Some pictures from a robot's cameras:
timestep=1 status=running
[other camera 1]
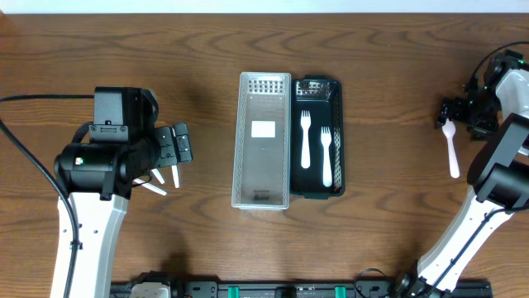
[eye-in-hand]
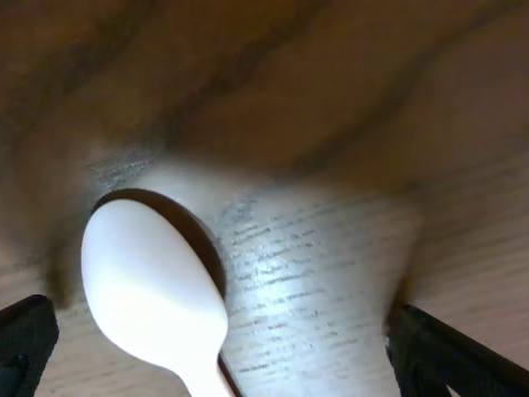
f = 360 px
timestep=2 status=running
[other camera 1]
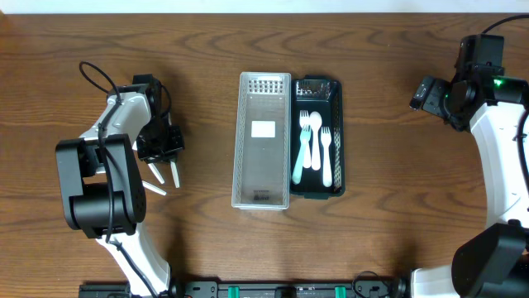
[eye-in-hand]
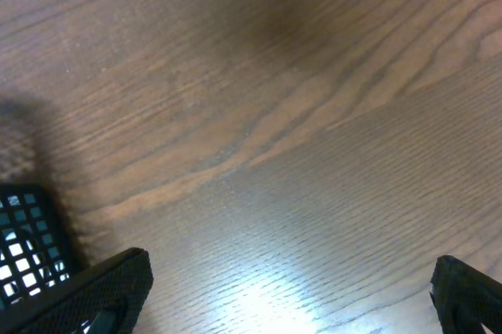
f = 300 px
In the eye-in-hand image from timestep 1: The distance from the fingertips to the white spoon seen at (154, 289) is 22 mm.
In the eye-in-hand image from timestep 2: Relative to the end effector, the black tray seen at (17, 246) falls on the left.
